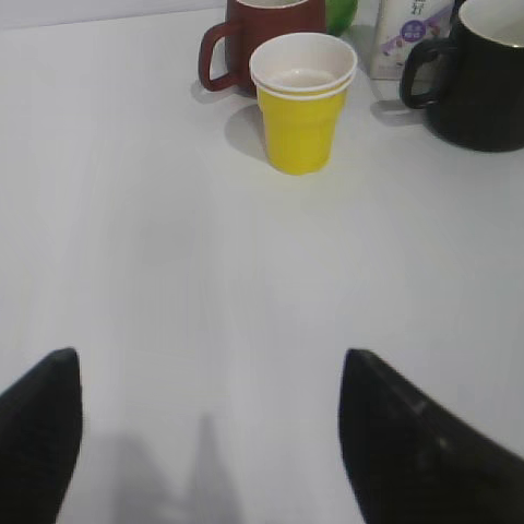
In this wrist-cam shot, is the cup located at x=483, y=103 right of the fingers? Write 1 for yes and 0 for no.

1

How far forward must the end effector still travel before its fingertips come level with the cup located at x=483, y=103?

Around 29.5 cm forward.

